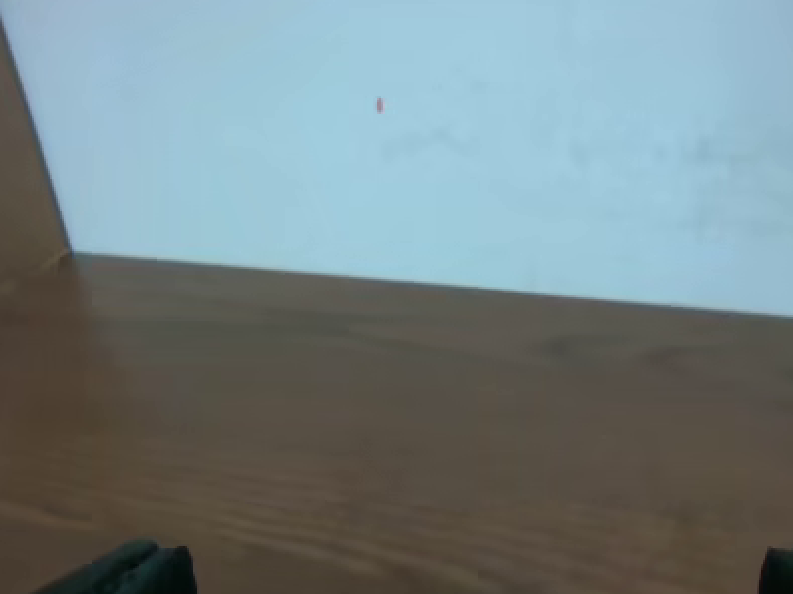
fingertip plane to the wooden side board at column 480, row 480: 25.4cm
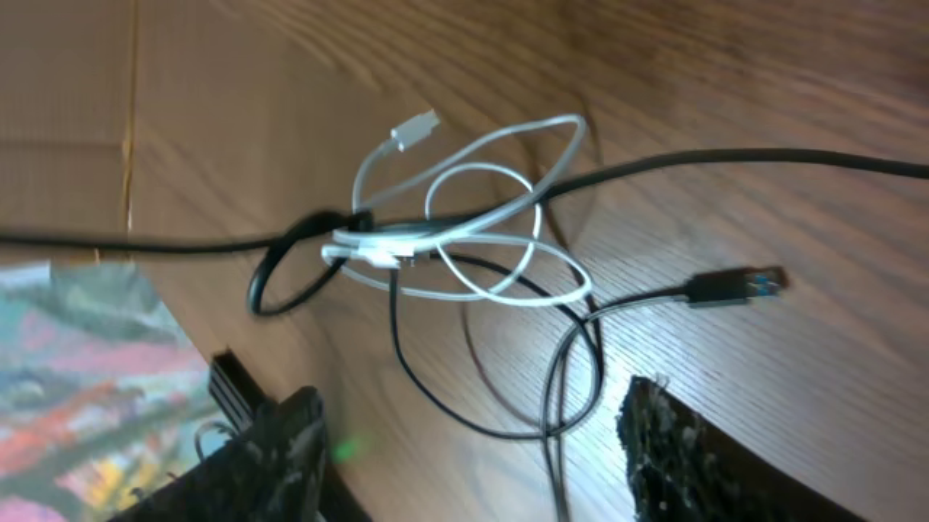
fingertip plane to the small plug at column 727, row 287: 13.2cm
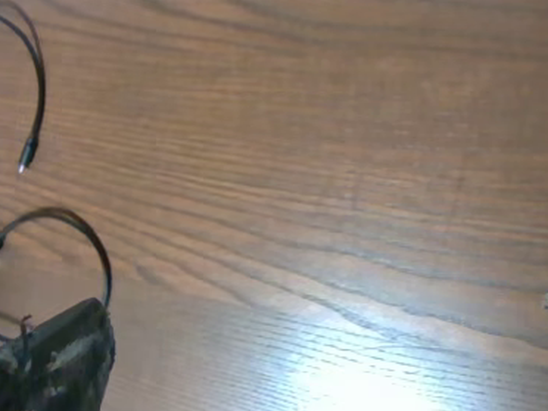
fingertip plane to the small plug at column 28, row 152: 32.1cm
